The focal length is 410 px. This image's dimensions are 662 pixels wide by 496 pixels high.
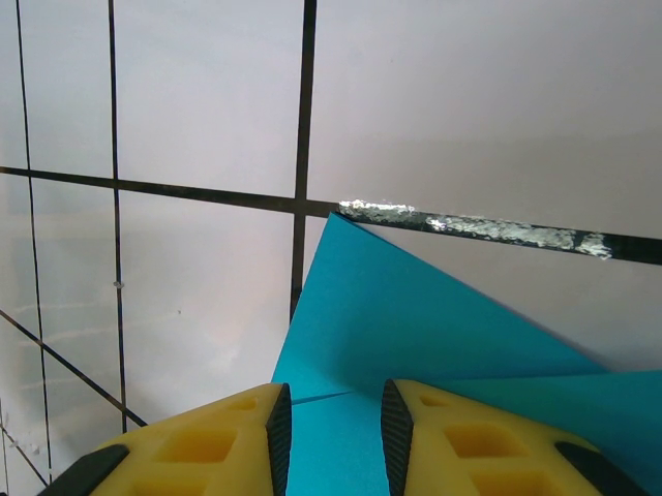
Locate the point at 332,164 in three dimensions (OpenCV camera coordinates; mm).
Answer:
(0, -21, 97)

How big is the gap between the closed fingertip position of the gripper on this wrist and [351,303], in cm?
2.3

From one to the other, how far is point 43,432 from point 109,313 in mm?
142

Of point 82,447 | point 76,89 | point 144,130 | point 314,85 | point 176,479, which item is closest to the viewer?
point 176,479

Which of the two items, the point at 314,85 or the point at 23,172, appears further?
the point at 23,172

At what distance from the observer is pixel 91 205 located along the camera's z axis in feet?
0.587

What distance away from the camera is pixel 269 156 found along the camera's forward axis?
0.110 m

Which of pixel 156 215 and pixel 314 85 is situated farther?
pixel 156 215

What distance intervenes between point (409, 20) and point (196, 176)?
0.261 feet

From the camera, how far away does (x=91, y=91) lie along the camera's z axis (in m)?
0.168

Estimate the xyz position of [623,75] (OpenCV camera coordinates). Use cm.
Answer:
(4.5, -2.7, 6.2)

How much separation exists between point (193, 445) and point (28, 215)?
22.5 centimetres

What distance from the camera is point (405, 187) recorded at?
0.086m

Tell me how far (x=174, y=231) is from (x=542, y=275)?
11.6cm

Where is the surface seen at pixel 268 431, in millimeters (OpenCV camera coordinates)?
(-10, 30, 68)

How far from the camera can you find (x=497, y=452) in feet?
0.223

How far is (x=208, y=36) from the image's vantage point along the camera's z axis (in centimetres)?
12.0

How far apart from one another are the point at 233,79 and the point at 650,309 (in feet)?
0.360

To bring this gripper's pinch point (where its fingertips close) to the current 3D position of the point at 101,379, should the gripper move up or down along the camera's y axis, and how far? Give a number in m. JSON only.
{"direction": "down", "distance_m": 0.026}

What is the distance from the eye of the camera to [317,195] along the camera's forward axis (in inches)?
3.99

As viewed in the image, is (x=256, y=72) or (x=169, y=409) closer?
(x=256, y=72)

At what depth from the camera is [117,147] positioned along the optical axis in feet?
0.523

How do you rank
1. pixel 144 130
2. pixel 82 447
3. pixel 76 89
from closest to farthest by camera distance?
pixel 144 130
pixel 76 89
pixel 82 447

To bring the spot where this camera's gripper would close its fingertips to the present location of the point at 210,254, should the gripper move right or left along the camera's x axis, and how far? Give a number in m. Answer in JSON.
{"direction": "left", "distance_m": 0.040}

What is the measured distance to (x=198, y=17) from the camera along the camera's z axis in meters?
0.122

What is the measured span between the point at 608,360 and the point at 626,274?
15 mm

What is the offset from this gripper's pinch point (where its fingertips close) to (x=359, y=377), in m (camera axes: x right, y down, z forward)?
(0.005, -0.005, 0.003)
